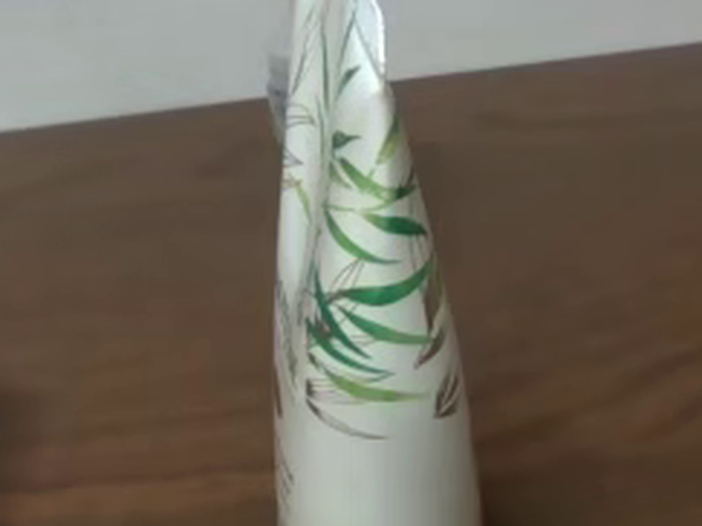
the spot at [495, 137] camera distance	53.8 cm
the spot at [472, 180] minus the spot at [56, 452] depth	14.9 cm
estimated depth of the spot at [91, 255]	45.9 cm
